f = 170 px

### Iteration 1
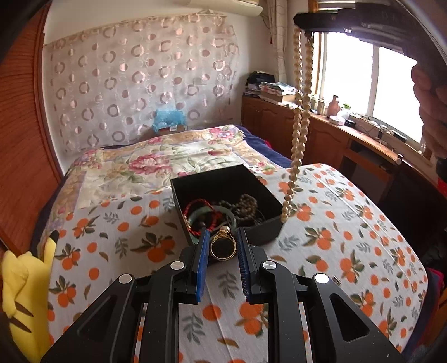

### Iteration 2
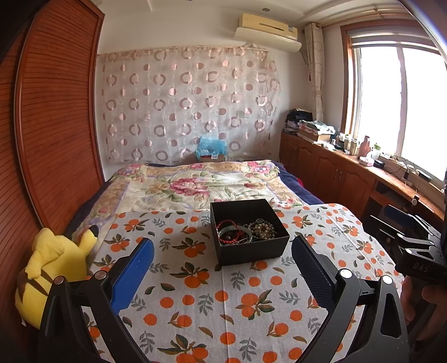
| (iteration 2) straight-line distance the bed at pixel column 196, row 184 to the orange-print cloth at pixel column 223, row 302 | 1.02 meters |
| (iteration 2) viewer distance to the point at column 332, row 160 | 1.39 meters |
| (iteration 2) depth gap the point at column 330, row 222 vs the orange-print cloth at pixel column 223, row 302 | 0.17 meters |
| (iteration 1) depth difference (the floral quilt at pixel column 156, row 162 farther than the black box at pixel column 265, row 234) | 0.78 meters |
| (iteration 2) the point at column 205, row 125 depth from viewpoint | 2.03 meters |
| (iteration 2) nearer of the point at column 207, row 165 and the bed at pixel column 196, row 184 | The bed at pixel column 196, row 184 |
